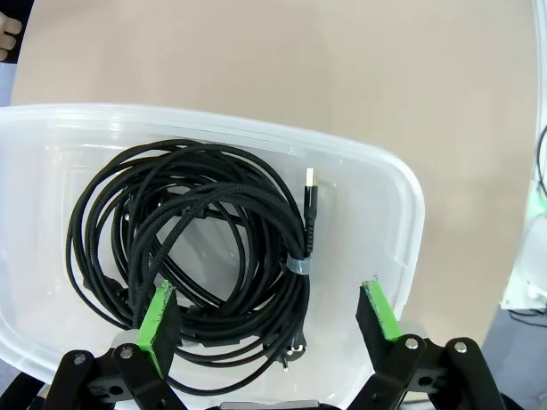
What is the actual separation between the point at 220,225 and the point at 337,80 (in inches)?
6.53

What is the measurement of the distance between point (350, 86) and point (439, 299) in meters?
0.241

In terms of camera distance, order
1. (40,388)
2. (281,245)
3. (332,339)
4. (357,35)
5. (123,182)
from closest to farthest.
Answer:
(123,182) < (281,245) < (357,35) < (332,339) < (40,388)

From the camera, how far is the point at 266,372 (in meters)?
0.319

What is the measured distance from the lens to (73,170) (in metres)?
0.267

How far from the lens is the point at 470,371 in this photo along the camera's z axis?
0.076m

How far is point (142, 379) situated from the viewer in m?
0.078

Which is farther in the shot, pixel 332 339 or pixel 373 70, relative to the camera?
pixel 332 339

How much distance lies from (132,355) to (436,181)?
0.296 metres

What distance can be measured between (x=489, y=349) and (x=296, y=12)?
1.763 m

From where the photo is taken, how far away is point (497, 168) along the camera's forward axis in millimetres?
289

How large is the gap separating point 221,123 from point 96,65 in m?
0.194

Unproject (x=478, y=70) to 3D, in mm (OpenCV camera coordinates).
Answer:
(215, -140, 271)

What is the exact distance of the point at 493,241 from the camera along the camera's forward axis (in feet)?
0.993

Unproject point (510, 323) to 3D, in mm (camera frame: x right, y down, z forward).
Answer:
(1223, 607, 1270)

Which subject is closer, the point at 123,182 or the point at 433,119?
the point at 123,182

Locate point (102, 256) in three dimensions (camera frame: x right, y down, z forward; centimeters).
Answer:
(-16.4, 4.9, 27.7)

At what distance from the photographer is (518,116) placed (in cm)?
27.9

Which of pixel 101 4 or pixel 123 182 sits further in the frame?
pixel 101 4

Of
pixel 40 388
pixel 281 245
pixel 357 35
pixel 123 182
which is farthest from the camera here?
pixel 40 388

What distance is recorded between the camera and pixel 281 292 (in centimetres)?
23.8

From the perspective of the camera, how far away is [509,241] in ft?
0.996

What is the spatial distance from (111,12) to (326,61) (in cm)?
21.5
